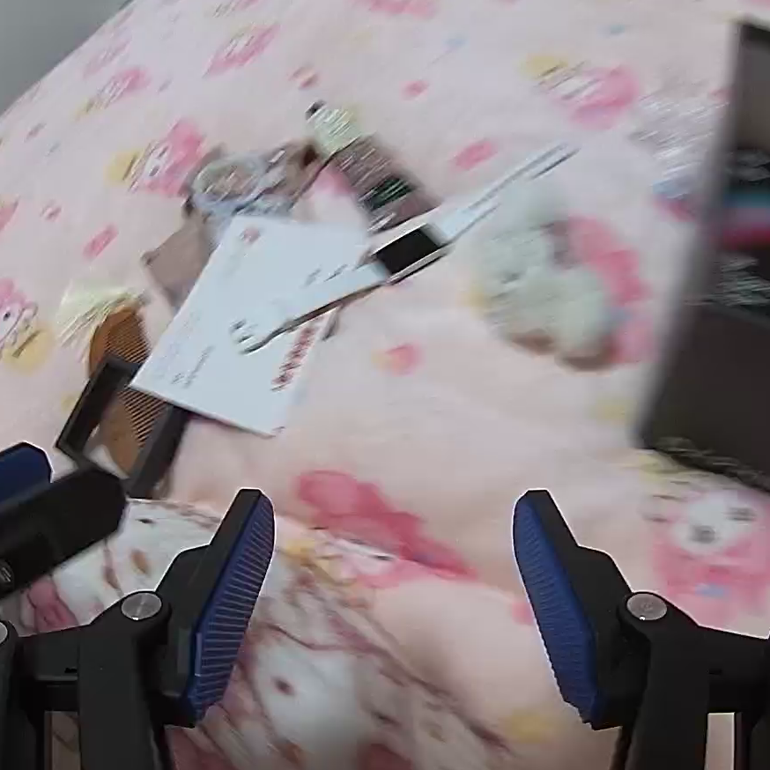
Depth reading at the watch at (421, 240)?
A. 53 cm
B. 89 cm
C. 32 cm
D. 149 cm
C. 32 cm
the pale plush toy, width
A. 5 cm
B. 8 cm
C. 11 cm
A. 5 cm
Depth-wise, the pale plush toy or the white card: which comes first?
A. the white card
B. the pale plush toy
B. the pale plush toy
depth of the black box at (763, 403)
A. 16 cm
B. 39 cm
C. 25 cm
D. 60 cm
A. 16 cm
